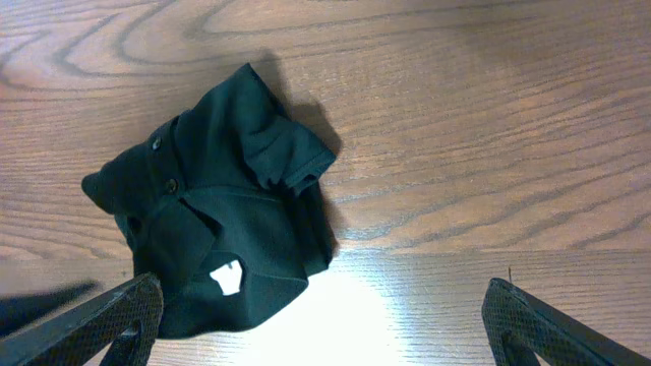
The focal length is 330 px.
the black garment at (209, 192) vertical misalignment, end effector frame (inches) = down 2.0
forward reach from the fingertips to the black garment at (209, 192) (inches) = 6.7
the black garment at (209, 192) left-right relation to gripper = left
